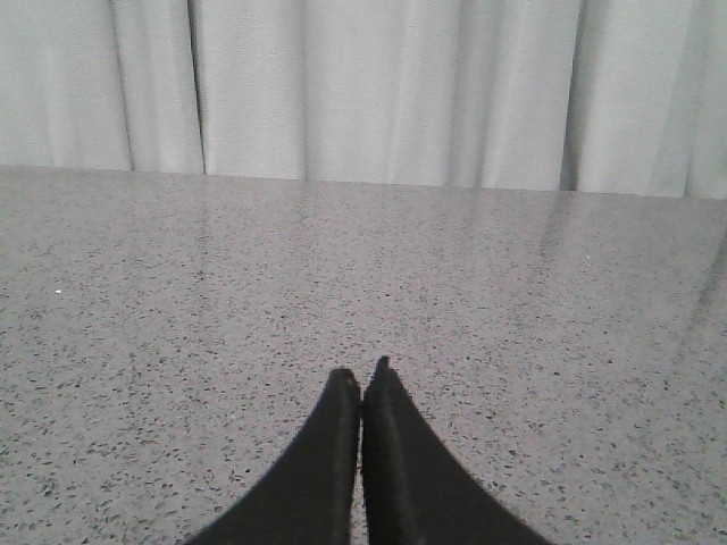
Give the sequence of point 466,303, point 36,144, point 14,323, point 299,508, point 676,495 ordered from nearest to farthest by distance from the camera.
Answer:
point 299,508 < point 676,495 < point 14,323 < point 466,303 < point 36,144

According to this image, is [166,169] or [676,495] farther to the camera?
[166,169]

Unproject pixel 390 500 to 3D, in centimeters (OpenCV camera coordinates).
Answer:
(0.3, 3.2, 7.2)

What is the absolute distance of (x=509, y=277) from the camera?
1.339 ft

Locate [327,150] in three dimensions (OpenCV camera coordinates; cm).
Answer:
(-4.1, -11.1, 62.5)

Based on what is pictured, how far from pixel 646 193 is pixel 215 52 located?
49.7 centimetres

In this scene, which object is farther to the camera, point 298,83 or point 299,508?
point 298,83

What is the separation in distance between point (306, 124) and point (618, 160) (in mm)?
353

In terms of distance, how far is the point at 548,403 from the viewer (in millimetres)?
273

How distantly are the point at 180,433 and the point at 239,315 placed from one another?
0.331 ft

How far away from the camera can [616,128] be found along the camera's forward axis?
0.62 m

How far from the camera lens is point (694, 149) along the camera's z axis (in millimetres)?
686

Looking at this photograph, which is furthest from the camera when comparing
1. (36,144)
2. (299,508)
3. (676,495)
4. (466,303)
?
(36,144)

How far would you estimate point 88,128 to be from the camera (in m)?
0.56

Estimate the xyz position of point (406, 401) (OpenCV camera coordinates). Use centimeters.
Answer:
(0.7, 2.6, 9.7)

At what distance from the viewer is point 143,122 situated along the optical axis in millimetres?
568

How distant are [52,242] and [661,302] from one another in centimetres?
42.9

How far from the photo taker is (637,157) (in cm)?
63.4

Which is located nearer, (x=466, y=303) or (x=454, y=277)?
(x=466, y=303)

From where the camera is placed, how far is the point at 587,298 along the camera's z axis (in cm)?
38.6

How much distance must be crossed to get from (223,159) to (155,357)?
0.34 meters

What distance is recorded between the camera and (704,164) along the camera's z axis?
27.28 inches

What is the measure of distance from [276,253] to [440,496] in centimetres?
35.2
